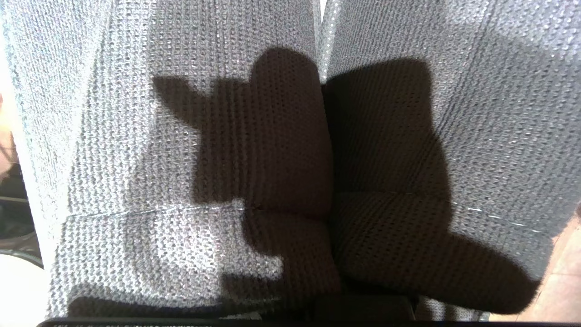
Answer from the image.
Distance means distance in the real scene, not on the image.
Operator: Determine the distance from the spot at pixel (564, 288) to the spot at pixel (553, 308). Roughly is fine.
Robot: 0.05 metres
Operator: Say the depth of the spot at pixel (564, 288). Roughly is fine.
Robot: 0.52 metres
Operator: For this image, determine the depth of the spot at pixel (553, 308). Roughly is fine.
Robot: 0.54 metres
